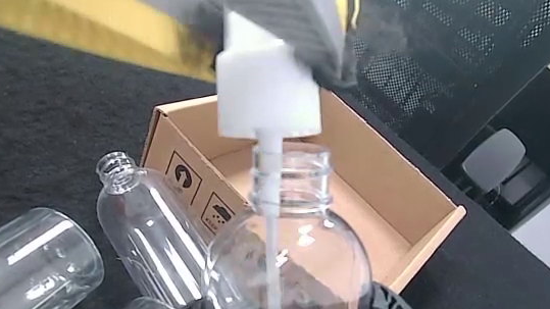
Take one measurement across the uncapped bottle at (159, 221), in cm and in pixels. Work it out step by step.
True span ≈ 4.2 cm
Edge pixels: (115, 249), (185, 205)
Span in pixels = sqrt((185 - 115)^2 + (249 - 205)^2) = 83 px
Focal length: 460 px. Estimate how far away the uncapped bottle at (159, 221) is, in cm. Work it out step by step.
Depth = focal length * true span / span in pixels = 460 * 4.2 / 83 = 23.3 cm
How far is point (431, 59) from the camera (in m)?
0.595
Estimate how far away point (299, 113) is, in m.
0.100
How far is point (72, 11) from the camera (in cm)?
8.3
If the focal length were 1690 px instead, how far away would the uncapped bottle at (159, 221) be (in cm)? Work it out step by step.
Depth = focal length * true span / span in pixels = 1690 * 4.2 / 83 = 85.5 cm
